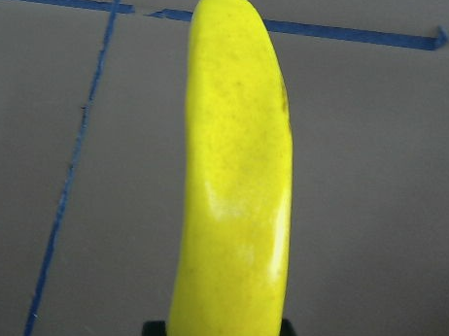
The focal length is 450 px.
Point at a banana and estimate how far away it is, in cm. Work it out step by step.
Pixel: (233, 261)
Opposite edges: (187, 164), (291, 172)
Size in pixels = sqrt((291 - 187)^2 + (172 - 164)^2) = 104 px
Real size ≈ 2.9 cm
Distance from the camera = focal length * real size / size in pixels = 450 * 2.9 / 104 = 12.5 cm
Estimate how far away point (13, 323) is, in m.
0.47
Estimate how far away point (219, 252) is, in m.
0.12
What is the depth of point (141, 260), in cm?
41.9
